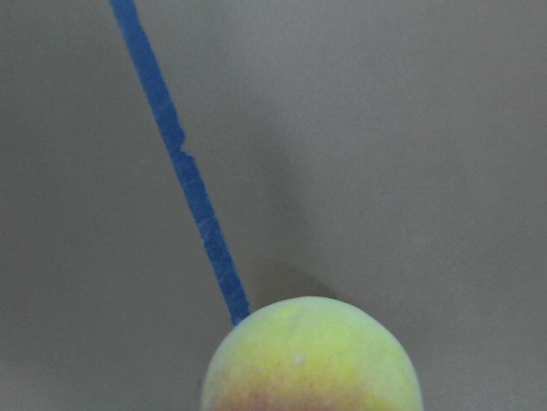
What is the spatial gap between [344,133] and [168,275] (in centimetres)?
10.3

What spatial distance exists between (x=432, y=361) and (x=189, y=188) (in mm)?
140

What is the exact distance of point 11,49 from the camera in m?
0.172

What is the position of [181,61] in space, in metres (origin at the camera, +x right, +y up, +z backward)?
(-0.041, 0.064, -0.176)

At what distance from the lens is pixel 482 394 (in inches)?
7.46

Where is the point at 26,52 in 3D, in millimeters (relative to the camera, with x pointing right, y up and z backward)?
(-108, 66, -172)

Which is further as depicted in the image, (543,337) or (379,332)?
(543,337)

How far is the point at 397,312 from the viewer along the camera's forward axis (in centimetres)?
18.6

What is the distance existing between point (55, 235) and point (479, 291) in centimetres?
19.9

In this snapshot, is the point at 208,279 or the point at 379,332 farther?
the point at 208,279

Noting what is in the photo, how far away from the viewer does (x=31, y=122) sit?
6.90 inches

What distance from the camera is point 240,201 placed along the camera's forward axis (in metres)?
0.181

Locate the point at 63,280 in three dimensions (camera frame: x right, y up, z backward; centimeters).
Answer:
(-9.7, -3.5, -18.1)

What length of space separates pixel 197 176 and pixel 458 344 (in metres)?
0.147

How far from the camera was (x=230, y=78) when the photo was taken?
0.177 m

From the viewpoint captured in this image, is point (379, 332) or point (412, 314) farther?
point (412, 314)

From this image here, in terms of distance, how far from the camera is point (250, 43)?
0.176 m

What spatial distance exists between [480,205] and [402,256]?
4.4cm

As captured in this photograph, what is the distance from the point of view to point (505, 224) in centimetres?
18.4

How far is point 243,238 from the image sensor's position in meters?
0.182

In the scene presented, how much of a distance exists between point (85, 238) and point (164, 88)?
0.253 feet
